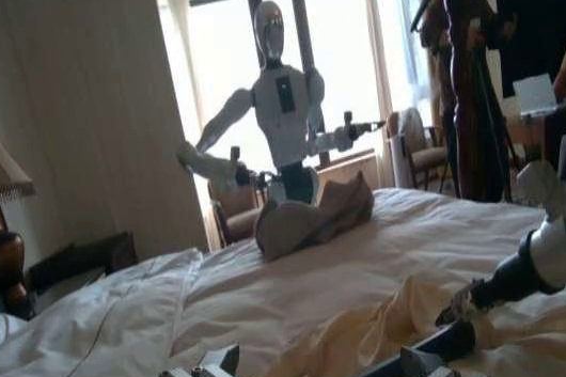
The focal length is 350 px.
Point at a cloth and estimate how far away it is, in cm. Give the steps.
Position in the image: (291, 225)
Edges: (255, 235), (373, 196)
Apparent size = √((373 − 255)² + (235 − 196)²) = 124 px
True size ≈ 48.8 cm
Distance from the camera = focal length × true size / apparent size = 350 × 48.8 / 124 = 137.7 cm
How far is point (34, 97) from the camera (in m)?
2.825
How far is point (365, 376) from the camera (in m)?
0.531
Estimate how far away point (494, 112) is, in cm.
277.0
